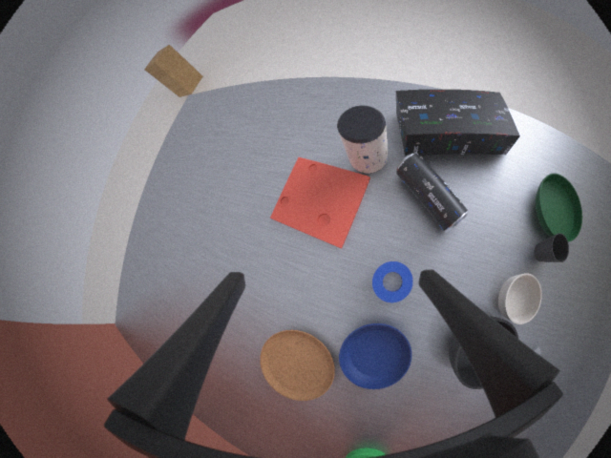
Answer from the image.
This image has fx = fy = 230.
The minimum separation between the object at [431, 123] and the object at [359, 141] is 3 cm.
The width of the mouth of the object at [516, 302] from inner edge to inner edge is 8 cm.
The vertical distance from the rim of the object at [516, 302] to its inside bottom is 3 cm.
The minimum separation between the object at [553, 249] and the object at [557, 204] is 1 cm.
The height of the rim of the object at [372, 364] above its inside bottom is 2 cm.
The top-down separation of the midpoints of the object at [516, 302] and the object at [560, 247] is 10 cm.
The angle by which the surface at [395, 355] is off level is 1 degree.
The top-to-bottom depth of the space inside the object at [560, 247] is 6 cm.
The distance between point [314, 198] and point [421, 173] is 19 cm.
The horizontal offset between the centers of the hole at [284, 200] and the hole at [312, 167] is 9 cm.
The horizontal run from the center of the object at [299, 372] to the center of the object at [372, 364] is 15 cm.
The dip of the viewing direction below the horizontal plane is 67 degrees.
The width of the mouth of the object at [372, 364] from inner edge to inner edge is 11 cm.
